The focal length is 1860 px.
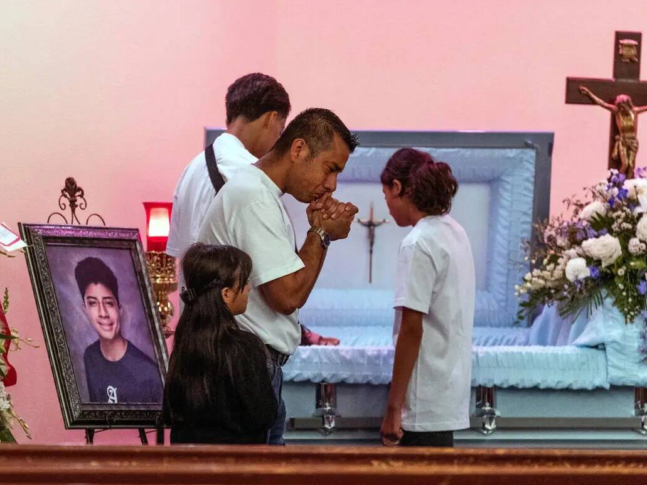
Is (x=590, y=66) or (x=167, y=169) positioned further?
(x=590, y=66)

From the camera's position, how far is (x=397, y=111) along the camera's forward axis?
12.3 meters

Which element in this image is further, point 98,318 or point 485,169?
point 485,169

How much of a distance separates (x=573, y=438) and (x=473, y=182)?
305 centimetres

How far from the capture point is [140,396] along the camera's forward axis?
660 cm

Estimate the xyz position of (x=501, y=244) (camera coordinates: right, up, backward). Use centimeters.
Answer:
(99, -1, -1035)

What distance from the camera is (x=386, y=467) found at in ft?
3.35

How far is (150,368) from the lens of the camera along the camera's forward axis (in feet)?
22.2

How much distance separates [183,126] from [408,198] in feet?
12.8

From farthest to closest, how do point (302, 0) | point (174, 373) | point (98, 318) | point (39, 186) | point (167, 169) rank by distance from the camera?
point (302, 0) > point (167, 169) > point (39, 186) > point (98, 318) > point (174, 373)

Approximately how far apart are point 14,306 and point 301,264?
3.57 metres

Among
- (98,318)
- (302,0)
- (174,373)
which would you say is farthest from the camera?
(302,0)

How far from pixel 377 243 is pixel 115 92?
2.28m

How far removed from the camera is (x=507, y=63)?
12.3 meters

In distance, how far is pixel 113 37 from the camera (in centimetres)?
907

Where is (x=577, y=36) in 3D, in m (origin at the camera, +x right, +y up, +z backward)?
(1.70, 1.38, -12.43)

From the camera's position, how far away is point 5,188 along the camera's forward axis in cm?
778

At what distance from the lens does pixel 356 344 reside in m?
10.1

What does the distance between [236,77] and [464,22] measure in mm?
1937

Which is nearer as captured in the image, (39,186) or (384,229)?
(39,186)

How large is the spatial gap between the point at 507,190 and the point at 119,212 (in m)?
2.26

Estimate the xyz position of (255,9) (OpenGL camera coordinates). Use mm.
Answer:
(-426, 1453, -11595)

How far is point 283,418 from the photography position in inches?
196
